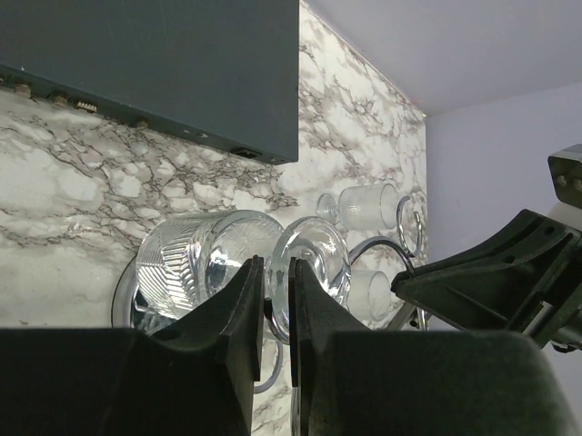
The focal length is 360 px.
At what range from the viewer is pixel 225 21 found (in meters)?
0.386

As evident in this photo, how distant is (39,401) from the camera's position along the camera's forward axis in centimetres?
3.0

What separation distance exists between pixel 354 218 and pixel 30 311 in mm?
401

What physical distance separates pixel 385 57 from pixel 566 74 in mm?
423

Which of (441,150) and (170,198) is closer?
(170,198)

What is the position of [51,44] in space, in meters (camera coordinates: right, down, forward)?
(-0.177, -0.130, 0.258)

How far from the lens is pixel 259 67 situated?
0.424 meters

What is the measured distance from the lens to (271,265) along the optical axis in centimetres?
16.2

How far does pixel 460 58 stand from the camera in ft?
2.426

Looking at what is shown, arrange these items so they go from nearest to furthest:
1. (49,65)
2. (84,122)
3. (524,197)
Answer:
(49,65), (84,122), (524,197)

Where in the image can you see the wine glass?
[195,259]

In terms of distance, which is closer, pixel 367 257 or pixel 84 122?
pixel 84 122

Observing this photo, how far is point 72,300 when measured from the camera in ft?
0.975

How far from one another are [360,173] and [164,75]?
44.4cm

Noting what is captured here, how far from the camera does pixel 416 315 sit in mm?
829

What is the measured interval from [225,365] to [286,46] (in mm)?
477

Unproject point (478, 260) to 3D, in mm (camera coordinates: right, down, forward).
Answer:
(137, 28, 263)

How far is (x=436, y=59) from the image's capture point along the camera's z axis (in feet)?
2.444
